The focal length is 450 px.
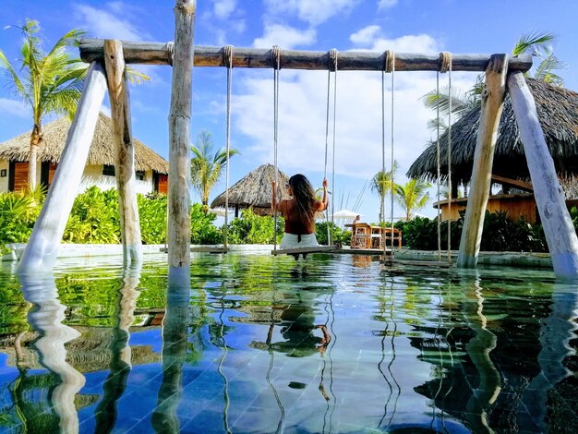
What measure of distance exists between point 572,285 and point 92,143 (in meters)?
20.8

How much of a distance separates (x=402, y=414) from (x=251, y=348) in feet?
2.87

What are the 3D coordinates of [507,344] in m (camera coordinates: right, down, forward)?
(1.07, 0.63, 2.23)

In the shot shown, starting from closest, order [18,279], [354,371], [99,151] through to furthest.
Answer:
[354,371] < [18,279] < [99,151]

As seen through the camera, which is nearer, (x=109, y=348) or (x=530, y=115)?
(x=109, y=348)

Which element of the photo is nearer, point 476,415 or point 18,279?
point 476,415

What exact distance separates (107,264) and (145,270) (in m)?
1.60

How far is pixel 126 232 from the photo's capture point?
7531mm

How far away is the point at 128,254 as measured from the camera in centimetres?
750

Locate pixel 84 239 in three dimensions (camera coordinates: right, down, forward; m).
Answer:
(-5.79, 0.64, 12.85)

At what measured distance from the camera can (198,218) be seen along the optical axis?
60.4 ft

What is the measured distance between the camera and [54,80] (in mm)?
18000

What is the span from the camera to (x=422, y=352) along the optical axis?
207 centimetres

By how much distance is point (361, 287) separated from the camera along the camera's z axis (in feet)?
15.4

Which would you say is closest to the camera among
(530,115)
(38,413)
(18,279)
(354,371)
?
(38,413)

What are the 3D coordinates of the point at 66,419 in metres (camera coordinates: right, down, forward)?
(-0.64, 0.58, 1.31)

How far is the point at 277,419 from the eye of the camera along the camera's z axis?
4.43 ft

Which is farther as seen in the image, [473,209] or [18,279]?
[473,209]

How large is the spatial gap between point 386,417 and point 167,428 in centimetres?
64

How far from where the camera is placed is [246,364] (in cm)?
186

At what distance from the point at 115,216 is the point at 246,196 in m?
13.5

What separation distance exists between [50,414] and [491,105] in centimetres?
695

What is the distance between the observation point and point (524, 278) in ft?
19.9
